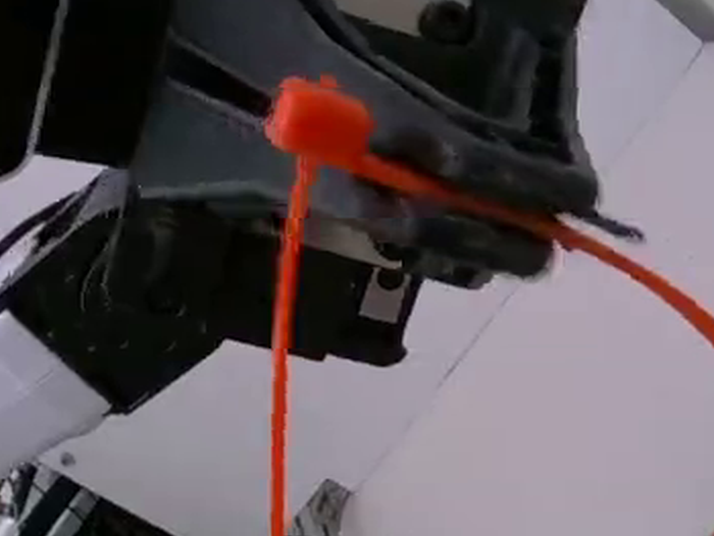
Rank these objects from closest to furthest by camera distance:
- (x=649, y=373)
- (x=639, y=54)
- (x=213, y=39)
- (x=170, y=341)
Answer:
(x=213, y=39) → (x=170, y=341) → (x=649, y=373) → (x=639, y=54)

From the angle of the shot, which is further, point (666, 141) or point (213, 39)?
point (666, 141)

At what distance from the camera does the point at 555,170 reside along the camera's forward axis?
0.075 m

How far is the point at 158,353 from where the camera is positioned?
239 millimetres

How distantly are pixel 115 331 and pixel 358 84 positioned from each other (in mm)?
172

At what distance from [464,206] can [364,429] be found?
0.848m

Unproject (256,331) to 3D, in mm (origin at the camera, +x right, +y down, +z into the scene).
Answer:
(-21, 13, 165)

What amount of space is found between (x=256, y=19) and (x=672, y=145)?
782 millimetres

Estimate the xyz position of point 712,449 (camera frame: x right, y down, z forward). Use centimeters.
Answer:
(24.1, 12.4, 56.6)

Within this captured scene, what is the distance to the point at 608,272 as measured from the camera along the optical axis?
0.775m

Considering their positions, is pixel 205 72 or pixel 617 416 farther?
pixel 617 416

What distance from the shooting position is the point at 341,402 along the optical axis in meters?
0.889

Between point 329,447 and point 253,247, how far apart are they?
775mm

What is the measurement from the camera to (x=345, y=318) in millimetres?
168

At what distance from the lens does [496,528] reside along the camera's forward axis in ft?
2.268

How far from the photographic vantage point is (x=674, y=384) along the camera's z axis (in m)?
0.630

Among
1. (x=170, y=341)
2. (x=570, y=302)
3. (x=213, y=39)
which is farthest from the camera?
(x=570, y=302)

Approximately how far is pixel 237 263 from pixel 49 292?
0.102 metres

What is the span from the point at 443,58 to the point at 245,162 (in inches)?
1.71

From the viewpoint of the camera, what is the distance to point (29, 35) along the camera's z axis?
0.424 feet

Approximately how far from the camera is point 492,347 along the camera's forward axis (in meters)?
0.862

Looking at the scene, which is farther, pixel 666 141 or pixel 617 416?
pixel 666 141

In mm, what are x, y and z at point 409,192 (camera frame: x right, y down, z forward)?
(5, -7, 74)
